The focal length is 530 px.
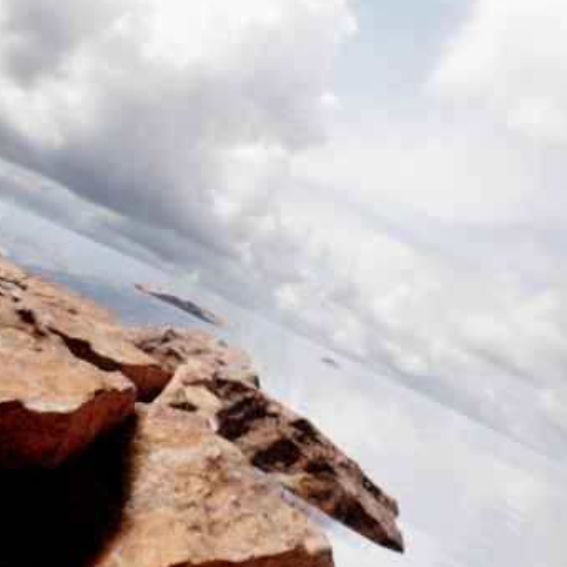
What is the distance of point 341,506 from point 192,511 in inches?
1544

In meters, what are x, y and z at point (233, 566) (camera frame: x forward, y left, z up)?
(41.50, 4.18, -21.46)

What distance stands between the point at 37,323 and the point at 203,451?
23.5 m

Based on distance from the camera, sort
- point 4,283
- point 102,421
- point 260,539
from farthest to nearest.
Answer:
point 4,283
point 102,421
point 260,539

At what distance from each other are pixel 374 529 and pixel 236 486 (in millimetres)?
34936

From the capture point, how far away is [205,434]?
6094 centimetres

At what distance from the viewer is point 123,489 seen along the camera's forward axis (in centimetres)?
4715

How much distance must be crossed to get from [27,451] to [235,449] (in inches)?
993

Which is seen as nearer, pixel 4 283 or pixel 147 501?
pixel 147 501

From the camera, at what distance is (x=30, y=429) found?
37.7m

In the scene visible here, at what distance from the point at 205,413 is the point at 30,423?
129 feet

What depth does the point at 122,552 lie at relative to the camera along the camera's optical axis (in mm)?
39554

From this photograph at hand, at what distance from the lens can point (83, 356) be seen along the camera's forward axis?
225 feet

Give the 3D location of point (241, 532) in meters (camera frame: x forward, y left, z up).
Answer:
(46.82, 4.00, -21.38)

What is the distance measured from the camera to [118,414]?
5832 cm

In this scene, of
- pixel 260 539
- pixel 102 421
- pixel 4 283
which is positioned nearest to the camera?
pixel 260 539

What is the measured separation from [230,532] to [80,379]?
727 inches

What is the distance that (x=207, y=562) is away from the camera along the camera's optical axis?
40045mm

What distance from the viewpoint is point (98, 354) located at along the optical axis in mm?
68945

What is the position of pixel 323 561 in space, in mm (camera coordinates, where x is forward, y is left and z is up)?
(48362, -2915, -23919)

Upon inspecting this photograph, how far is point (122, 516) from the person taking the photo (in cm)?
4364

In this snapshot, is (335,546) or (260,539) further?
(335,546)
